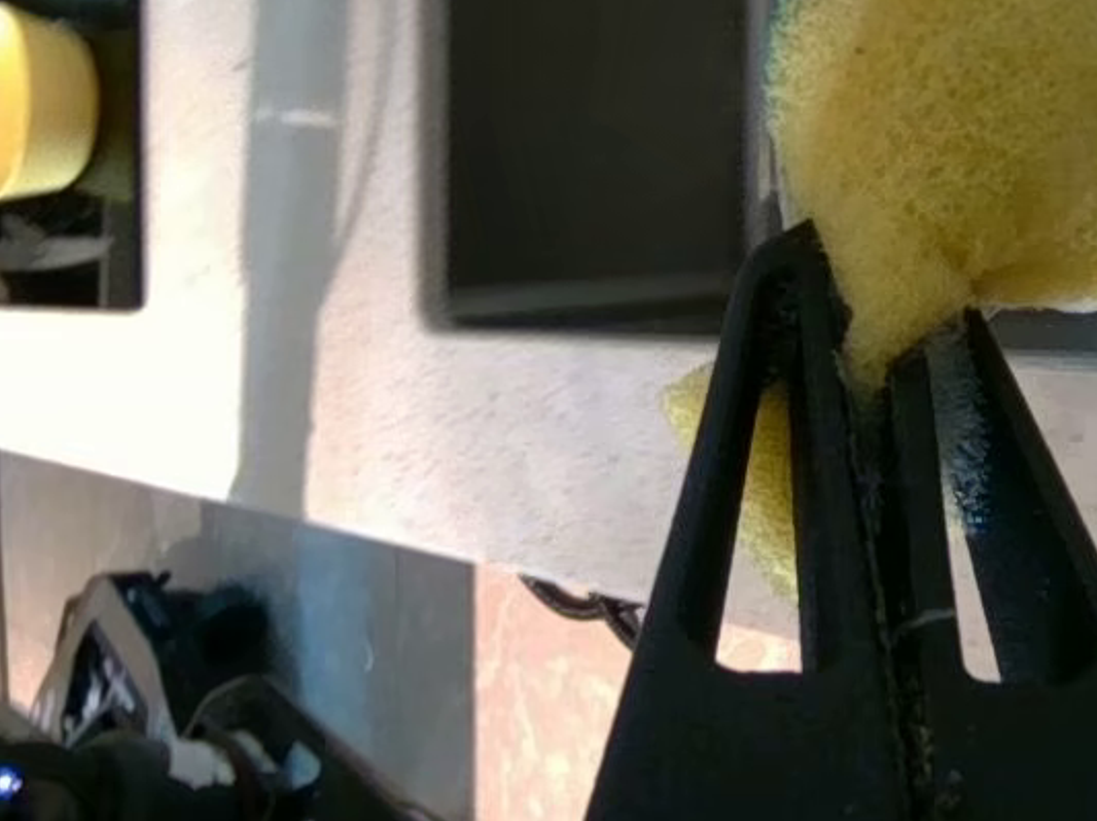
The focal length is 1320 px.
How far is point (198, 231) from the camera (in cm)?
77.1
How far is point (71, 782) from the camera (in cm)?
63.1
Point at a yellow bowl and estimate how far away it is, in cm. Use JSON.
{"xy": [29, 77], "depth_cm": 82.5}
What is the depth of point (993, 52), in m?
0.11
